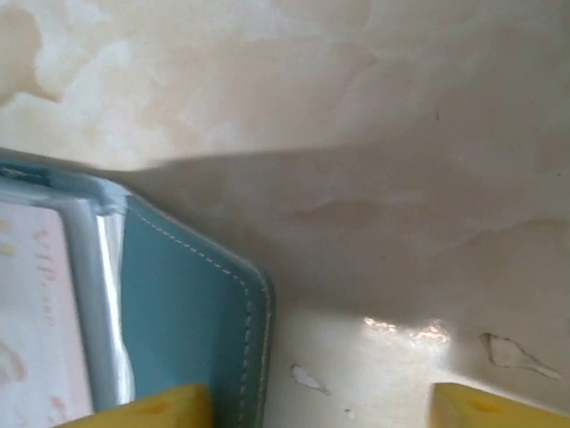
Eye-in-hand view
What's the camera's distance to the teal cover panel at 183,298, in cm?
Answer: Estimated at 12.9 cm.
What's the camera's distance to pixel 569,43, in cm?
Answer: Estimated at 7.5 cm.
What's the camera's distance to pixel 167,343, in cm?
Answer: Estimated at 13.4 cm.
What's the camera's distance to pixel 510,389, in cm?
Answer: Estimated at 9.4 cm.
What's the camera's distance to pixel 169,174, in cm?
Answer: Estimated at 12.4 cm.
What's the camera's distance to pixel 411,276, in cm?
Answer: Estimated at 9.9 cm.
